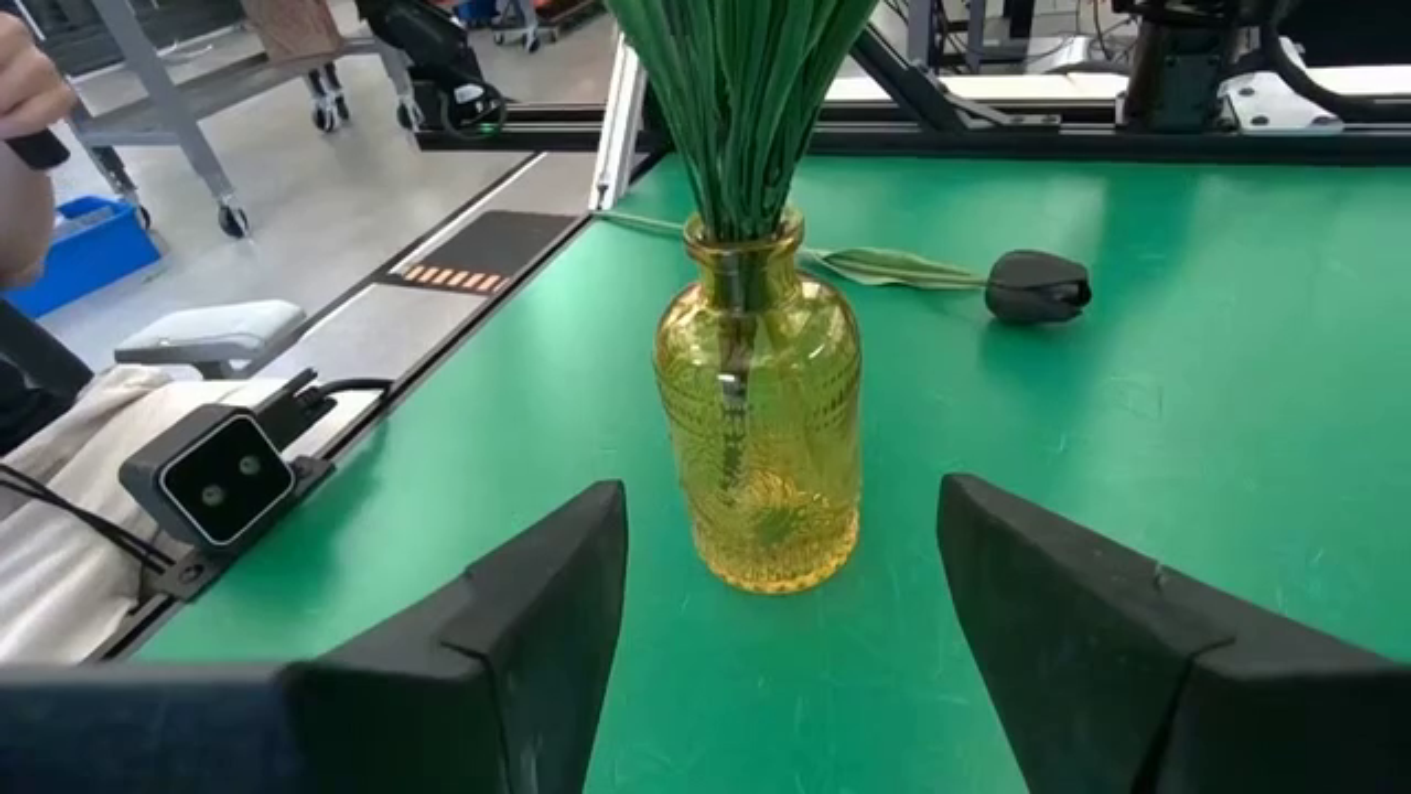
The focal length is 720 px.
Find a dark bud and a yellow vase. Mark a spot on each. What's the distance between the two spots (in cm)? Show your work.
Dark bud: pixel (1037, 290), depth ≈ 32.9 cm
Yellow vase: pixel (757, 331), depth ≈ 19.2 cm
Offset in the image plane ≈ 14.3 cm
Depth offset = 32.9 − 19.2 = 13.7 cm
Straight-line distance = √(offset in the image plane² + depth offset²) = √(14.3² + 13.7²) = 19.8 cm
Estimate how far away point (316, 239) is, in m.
2.68
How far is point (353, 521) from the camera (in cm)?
31.8
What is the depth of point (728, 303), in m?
0.19
